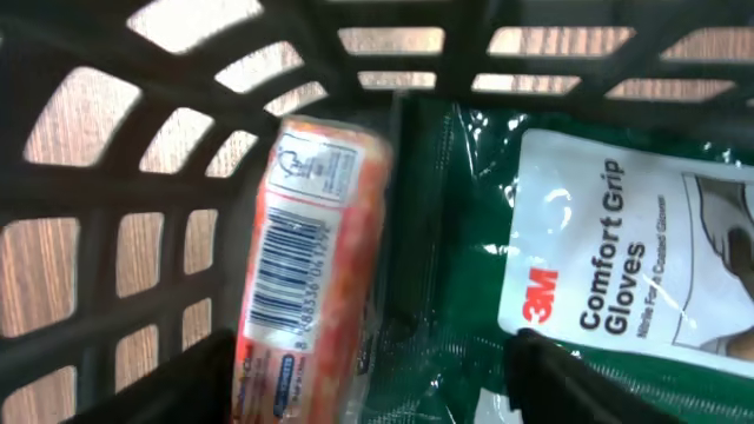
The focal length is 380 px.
If a cursor moved straight across the picture from right to left, would it pass the glove packet @ column 613, row 237 before the orange barcoded pack @ column 309, row 259?
Yes

If the glove packet @ column 613, row 237 and the orange barcoded pack @ column 309, row 259 swapped places, would the glove packet @ column 613, row 237 end up farther from the camera than it is now?
No

Suppose a leash fixed at the camera lets a toy go as far as the orange barcoded pack @ column 309, row 259 at most. Could the toy get to the glove packet @ column 613, row 237?
No

After turning this image a quarter turn counterclockwise, is the glove packet @ column 613, row 237 above or below the orange barcoded pack @ column 309, row 259?
Above

